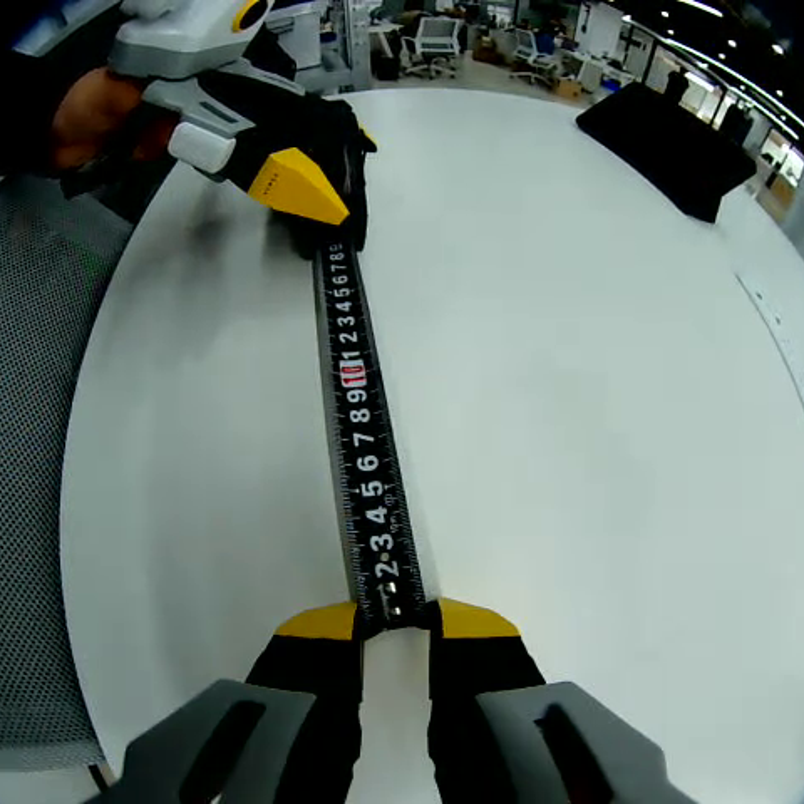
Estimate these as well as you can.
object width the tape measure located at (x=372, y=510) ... 2.3 cm
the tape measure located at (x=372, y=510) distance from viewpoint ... 11.9 cm
